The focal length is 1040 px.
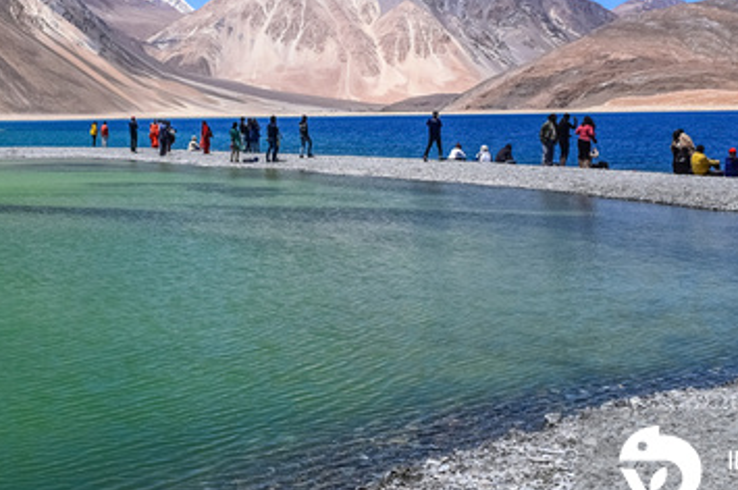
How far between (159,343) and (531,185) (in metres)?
25.9

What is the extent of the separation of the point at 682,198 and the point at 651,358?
65.9ft

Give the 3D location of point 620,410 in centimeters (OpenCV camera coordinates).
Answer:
(238, 156, 1047)

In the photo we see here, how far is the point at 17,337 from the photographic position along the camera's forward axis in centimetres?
1363

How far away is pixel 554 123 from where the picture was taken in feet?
149

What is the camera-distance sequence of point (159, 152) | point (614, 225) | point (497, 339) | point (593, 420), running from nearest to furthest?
point (593, 420) → point (497, 339) → point (614, 225) → point (159, 152)

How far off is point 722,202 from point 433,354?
1984 centimetres

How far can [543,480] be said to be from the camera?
332 inches

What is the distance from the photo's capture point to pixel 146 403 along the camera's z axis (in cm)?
1074

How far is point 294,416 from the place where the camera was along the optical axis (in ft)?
34.2

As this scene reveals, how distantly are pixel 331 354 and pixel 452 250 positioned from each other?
30.8 feet

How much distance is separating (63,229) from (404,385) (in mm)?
15853

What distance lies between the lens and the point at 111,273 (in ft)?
61.6

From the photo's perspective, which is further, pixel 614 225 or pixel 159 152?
pixel 159 152

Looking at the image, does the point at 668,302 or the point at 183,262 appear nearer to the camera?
the point at 668,302

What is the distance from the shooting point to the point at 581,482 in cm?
839

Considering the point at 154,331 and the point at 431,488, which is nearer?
the point at 431,488

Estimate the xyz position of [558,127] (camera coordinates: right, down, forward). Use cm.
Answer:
(804, -508, 4562)

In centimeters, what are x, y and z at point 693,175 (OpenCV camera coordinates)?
(1128, -250, 3800)

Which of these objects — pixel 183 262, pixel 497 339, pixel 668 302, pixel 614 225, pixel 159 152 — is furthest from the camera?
pixel 159 152

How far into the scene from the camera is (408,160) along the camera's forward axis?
50477 millimetres

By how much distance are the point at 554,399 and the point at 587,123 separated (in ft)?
109

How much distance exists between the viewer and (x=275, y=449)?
944 cm
